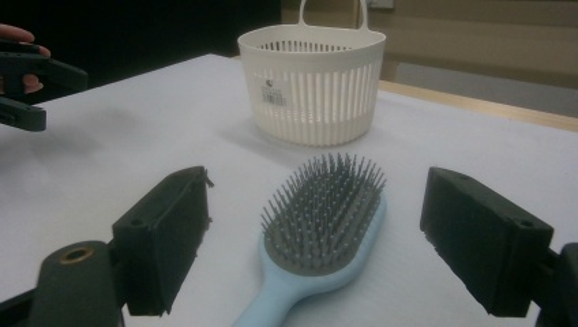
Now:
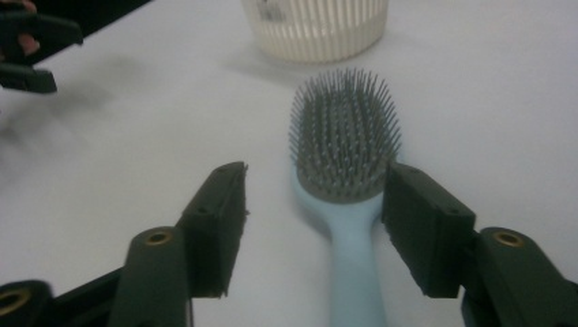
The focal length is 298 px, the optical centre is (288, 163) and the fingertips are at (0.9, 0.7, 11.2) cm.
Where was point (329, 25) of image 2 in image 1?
[323, 115]
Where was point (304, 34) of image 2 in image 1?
[300, 119]
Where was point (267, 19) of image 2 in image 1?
[269, 102]
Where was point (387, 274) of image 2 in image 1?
out of view
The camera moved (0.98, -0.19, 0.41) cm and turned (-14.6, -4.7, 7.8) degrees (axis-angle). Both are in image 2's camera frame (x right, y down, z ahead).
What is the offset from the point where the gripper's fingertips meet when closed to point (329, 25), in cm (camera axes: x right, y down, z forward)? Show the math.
Match in image 1: (323, 115)
Lens distortion: small
Without the rotation = (323, 115) rotated by (14.6, 4.7, -7.8) degrees = (339, 24)
Disparity in x = 339 - 329 = 10 px
Pixels from centre = 339 - 288 = 51 px
Depth = (focal length * move right - pixels from centre * move ahead) / disparity = (298 * 0.98 - 51 * 0.41) / 10 = (292.04 - 20.91) / 10 = 271.13 / 10 = 27.1 cm
Right of the camera ~ 3.7 cm
Down from the camera ~ -12.7 cm
From the fingertips = (right, down, depth) - fingertips = (3.7, -12.7, 27.1) - (0.9, 0.7, 11.2) = (2.8, -13.4, 15.9) cm
Would closing now pinch that exact spot? no
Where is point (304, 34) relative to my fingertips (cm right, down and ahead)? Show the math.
Match in image 1: (300, 119)
Lens distortion: small
Without the rotation = (300, 119) rotated by (14.6, 4.7, -7.8) degrees = (314, 33)
Disparity in x = 314 - 304 = 10 px
Pixels from centre = 314 - 288 = 26 px
Depth = (focal length * move right - pixels from centre * move ahead) / disparity = (298 * 0.98 - 26 * 0.41) / 10 = (292.04 - 10.66) / 10 = 281.38 / 10 = 28.1 cm
Right of the camera = (x - centre x) * depth / focal length = (304 - 288) * 28.1 / 298 = 1.5 cm
Down from the camera = (y - centre y) * depth / focal length = (34 - 163) * 28.1 / 298 = -12.2 cm
From the fingertips = (right, down, depth) - fingertips = (1.5, -12.2, 28.1) - (0.9, 0.7, 11.2) = (0.6, -12.9, 16.9) cm
Would closing now pinch that exact spot? no
